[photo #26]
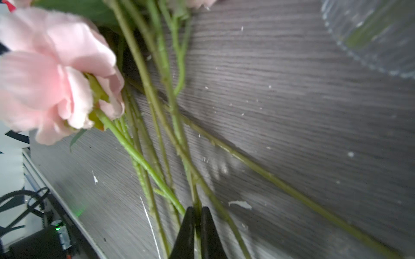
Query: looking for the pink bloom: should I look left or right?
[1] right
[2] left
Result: 2
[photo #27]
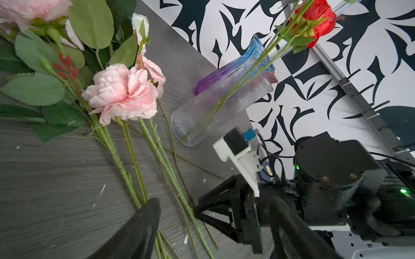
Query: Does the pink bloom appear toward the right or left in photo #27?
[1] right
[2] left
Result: 2
